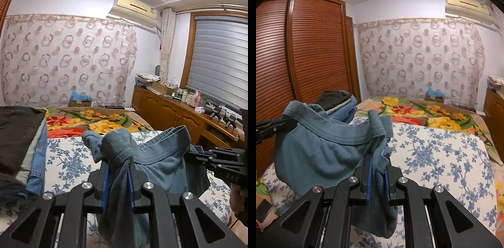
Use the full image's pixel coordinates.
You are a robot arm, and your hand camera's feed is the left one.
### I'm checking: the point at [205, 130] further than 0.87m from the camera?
yes

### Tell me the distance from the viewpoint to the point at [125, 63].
2.04m

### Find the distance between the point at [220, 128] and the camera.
1.05m

